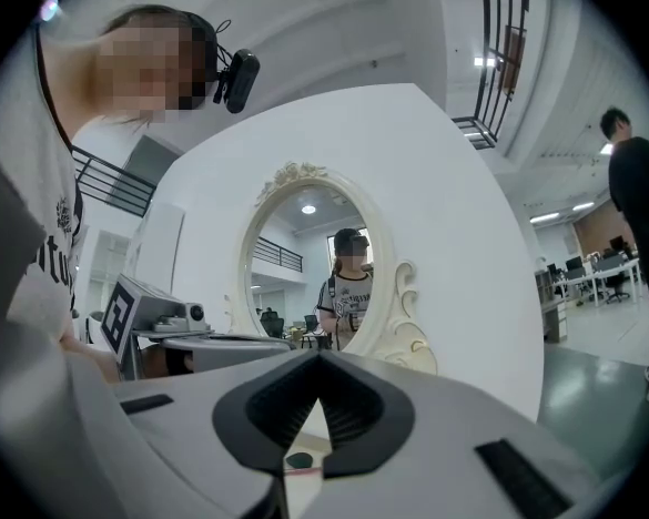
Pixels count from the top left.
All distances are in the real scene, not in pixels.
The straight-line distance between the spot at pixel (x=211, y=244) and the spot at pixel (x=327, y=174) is sixty-five centimetres.
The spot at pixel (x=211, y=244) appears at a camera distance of seventy-three centimetres.
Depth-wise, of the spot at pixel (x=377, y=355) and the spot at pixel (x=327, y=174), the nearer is the spot at pixel (x=377, y=355).
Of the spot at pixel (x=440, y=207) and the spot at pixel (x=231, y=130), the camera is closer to the spot at pixel (x=440, y=207).
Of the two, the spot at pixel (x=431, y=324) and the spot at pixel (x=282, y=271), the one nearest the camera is the spot at pixel (x=431, y=324).
